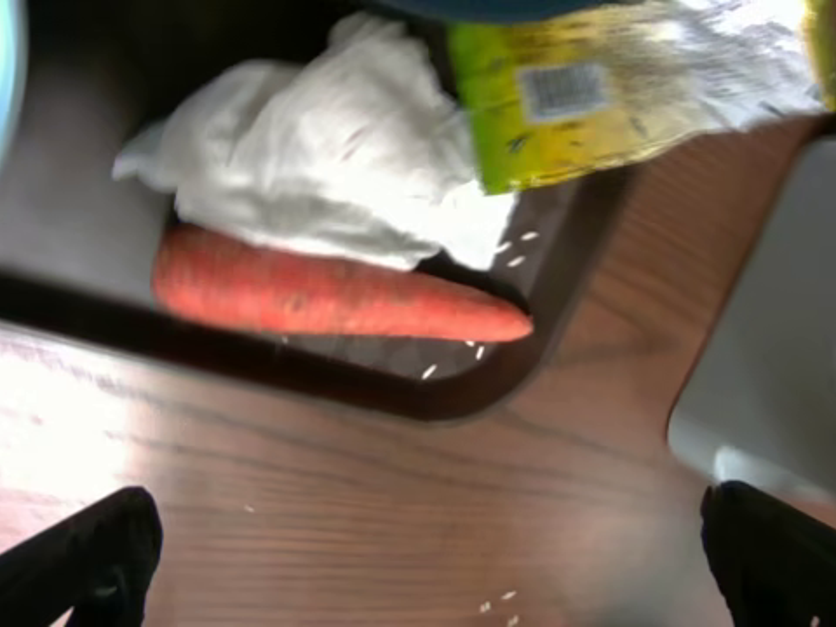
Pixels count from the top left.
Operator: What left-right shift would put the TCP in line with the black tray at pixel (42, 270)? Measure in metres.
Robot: left: 0.11 metres
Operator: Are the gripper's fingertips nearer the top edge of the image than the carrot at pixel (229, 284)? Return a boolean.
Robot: false
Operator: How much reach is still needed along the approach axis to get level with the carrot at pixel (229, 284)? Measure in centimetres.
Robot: 8 centimetres
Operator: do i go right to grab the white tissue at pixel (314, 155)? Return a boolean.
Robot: false
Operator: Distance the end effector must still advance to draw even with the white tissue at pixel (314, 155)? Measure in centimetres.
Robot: 10 centimetres
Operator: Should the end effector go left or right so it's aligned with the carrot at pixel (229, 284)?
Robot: left
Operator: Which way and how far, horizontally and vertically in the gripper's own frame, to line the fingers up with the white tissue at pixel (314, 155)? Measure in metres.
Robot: left: 0.03 metres, then up: 0.04 metres
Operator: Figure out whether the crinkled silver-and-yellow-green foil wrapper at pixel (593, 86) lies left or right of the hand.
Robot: right
